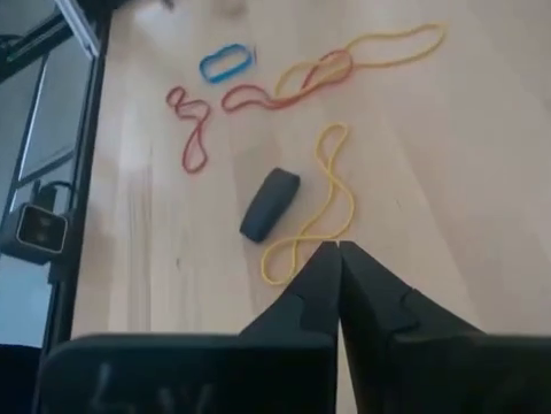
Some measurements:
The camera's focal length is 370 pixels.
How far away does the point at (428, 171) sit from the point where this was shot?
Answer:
Close to 25.2 centimetres.
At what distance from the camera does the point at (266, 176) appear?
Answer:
31.8 centimetres, roughly.
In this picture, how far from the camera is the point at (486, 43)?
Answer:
Looks like 27.5 centimetres.
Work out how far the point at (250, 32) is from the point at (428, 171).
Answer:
Looks like 27.6 centimetres.
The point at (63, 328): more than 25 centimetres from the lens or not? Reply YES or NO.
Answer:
YES.
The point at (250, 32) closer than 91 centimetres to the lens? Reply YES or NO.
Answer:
YES.
